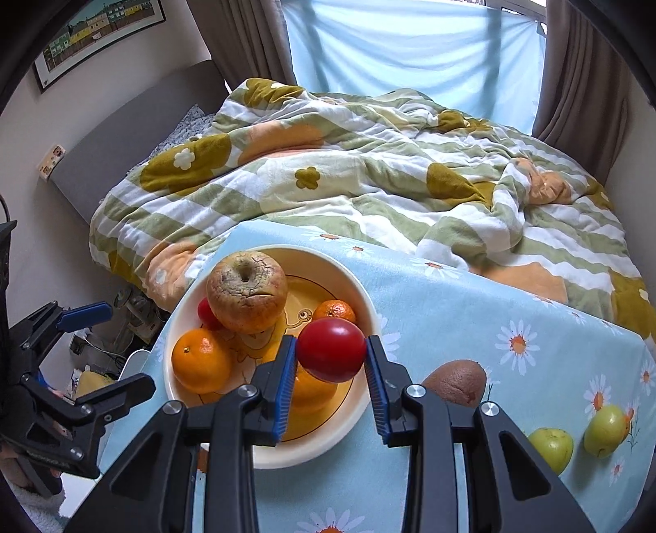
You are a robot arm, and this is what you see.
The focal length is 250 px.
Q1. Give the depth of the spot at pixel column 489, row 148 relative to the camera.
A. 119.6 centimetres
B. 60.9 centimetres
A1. B. 60.9 centimetres

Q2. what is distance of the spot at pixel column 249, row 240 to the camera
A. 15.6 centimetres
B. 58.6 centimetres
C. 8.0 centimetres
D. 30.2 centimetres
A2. D. 30.2 centimetres

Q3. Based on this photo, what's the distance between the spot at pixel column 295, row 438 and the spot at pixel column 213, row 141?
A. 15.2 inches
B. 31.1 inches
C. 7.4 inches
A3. B. 31.1 inches

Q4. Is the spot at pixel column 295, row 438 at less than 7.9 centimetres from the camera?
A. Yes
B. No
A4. B. No

